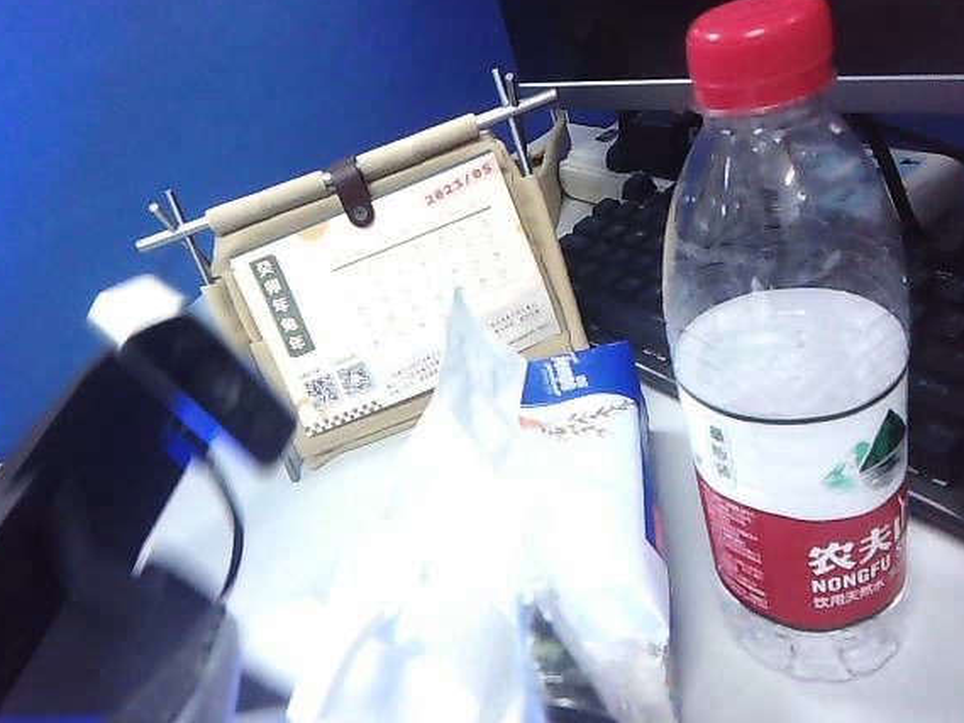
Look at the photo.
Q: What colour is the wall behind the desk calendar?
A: The wall is blue.
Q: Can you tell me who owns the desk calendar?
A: I can't tell from the photo
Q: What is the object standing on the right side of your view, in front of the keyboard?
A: A plastic water bottle
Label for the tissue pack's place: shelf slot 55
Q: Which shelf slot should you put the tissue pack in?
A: Shelf slot 55
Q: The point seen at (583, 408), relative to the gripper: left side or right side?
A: right
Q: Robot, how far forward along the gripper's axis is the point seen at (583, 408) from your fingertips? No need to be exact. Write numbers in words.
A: eight inches
